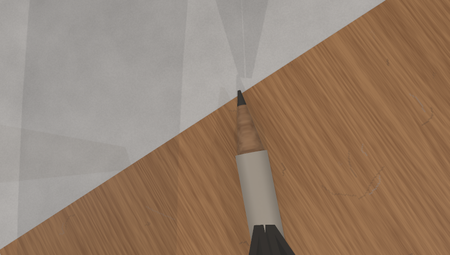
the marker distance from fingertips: 5.3 centimeters.
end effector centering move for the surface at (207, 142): 2.3 centimeters to the left and 1.0 centimeters up.
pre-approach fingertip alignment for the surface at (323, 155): 3.8 centimeters to the right and 0.6 centimeters up.
